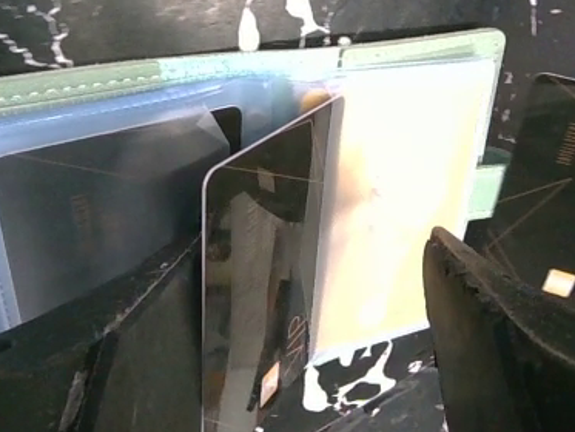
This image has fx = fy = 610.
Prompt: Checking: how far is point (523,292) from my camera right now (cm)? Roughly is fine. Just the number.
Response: 10

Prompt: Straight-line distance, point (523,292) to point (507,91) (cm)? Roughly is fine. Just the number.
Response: 11

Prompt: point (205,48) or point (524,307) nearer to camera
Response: point (524,307)

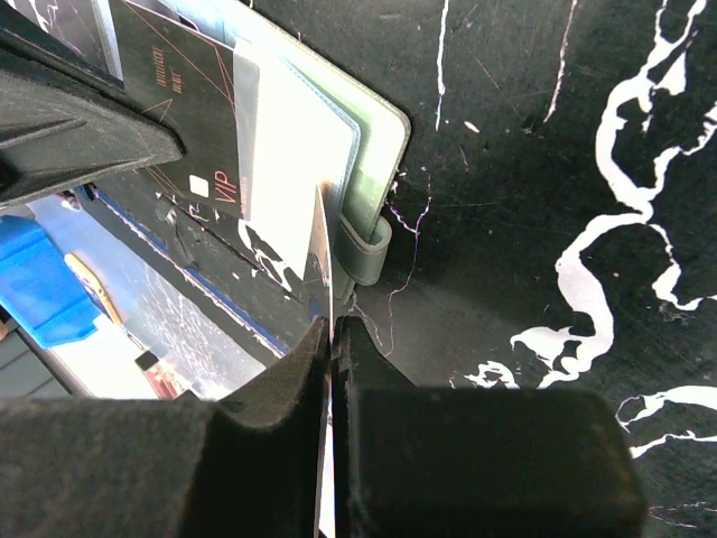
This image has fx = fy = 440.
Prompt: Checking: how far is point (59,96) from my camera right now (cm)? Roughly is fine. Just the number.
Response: 16

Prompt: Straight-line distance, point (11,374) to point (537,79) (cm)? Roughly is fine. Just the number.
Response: 278

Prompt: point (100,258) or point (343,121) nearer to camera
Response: point (343,121)

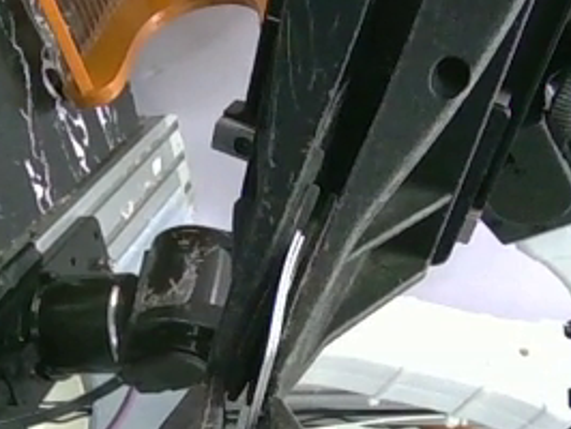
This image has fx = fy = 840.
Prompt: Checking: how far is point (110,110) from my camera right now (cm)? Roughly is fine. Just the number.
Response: 66

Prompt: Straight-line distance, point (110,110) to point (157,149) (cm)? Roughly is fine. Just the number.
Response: 9

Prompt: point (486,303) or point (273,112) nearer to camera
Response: point (273,112)

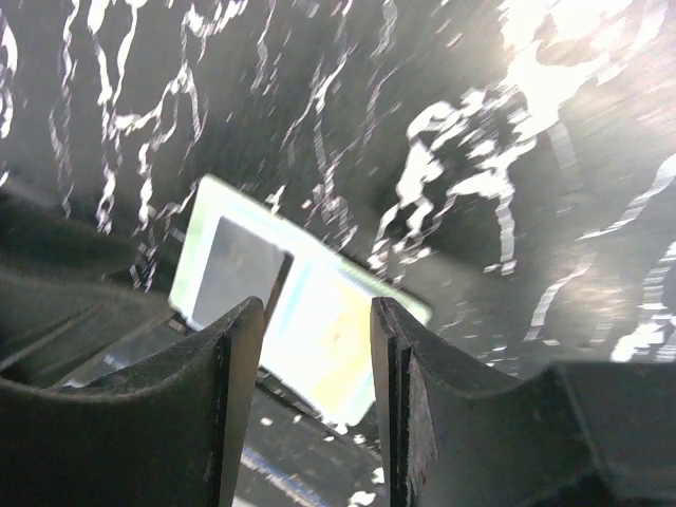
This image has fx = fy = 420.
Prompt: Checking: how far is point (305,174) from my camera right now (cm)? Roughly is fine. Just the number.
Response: 23

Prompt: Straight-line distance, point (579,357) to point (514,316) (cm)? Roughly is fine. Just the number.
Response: 4

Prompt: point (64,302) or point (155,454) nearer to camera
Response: point (155,454)

